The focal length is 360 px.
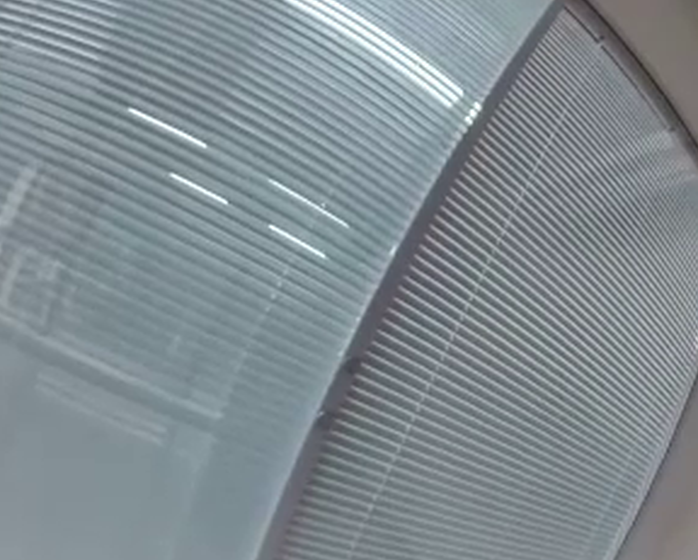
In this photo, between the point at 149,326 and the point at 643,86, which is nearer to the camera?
the point at 149,326

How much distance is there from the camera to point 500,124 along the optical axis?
77.7cm

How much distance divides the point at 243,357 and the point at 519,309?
0.567 metres

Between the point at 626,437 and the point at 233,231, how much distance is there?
112.1 centimetres

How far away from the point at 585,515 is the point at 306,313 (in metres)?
0.945

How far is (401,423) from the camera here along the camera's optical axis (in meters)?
0.666

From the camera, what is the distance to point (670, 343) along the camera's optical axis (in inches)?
33.65

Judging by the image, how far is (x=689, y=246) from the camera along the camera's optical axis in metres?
0.906

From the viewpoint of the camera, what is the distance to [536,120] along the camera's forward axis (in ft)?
2.633

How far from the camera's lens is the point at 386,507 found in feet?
2.095

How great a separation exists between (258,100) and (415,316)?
47.9cm

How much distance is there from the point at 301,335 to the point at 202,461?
0.279 m

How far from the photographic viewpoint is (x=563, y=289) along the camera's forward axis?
30.62 inches

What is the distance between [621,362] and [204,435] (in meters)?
1.015

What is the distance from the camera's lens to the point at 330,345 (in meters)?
0.654

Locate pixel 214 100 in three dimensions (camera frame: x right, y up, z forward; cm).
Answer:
(-23.5, 31.3, 65.6)

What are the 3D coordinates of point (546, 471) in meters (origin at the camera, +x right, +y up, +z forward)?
(0.483, -0.459, 0.728)

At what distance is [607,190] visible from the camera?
2.745 ft

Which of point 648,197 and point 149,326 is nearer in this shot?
point 149,326

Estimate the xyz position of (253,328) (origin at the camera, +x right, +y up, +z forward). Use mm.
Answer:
(-162, -76, 631)
